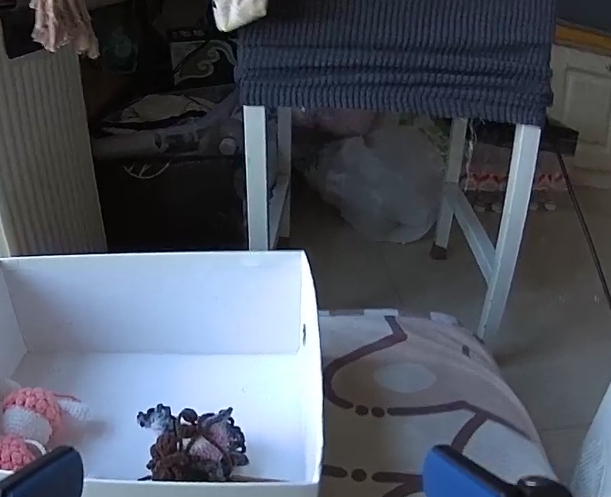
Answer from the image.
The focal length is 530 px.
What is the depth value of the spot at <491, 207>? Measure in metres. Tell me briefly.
The spot at <491, 207> sits 1.323 metres from the camera.
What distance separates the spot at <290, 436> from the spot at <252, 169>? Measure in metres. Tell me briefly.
The distance from the spot at <290, 436> to the spot at <252, 169> is 0.337 metres.
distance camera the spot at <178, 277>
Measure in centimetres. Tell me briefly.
The range from the camera to the spot at <178, 277> is 47.8 centimetres.
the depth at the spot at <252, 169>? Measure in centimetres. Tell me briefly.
The camera sees the spot at <252, 169> at a depth of 63.8 centimetres.
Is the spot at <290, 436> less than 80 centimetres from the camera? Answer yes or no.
Yes.
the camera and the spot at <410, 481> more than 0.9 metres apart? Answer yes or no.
No.
